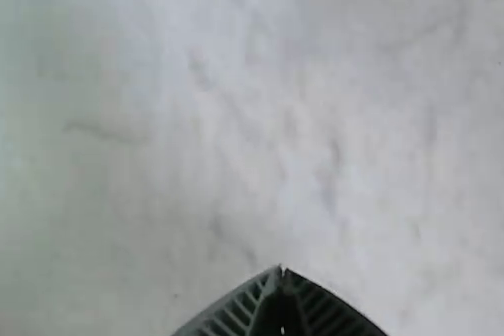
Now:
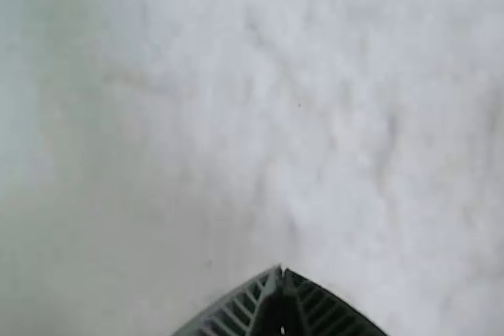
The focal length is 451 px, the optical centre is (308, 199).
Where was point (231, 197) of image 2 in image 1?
[190, 230]
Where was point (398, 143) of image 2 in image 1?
[343, 165]
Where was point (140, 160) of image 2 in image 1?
[102, 202]
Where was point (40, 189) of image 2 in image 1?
[11, 238]
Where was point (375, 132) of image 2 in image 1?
[320, 156]
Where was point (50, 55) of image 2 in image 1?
[9, 110]
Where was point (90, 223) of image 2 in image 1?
[60, 267]
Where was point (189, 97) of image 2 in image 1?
[142, 138]
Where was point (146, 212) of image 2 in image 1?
[111, 252]
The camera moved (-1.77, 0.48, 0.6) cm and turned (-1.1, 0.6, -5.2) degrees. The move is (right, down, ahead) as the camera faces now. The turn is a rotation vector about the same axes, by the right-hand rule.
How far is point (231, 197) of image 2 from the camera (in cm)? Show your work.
Match in image 1: (190, 230)
Lens distortion: small
Corrected for the turn = (190, 230) rotated by (1.1, -0.6, 5.2) degrees = (183, 210)
Parallax in x = 183 − 231 = -48 px
Pixels from centre = 183 − 308 = -125 px
Depth = (focal length × move right − pixels from centre × move ahead) / parallax = (451 × (-1.77) − (-125) × 0.6) / (-48) = (-798.27 − (-75)) / (-48) = -723.27 / (-48) = 15.1 cm
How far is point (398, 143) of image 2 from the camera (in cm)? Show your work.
Match in image 1: (343, 165)
Lens distortion: small
Corrected for the turn = (343, 165) rotated by (1.1, -0.6, 5.2) degrees = (342, 159)
Parallax in x = 342 − 398 = -56 px
Pixels from centre = 342 − 308 = 34 px
Depth = (focal length × move right − pixels from centre × move ahead) / parallax = (451 × (-1.77) − 34 × 0.6) / (-56) = (-798.27 − 20.4) / (-56) = -818.67 / (-56) = 14.6 cm
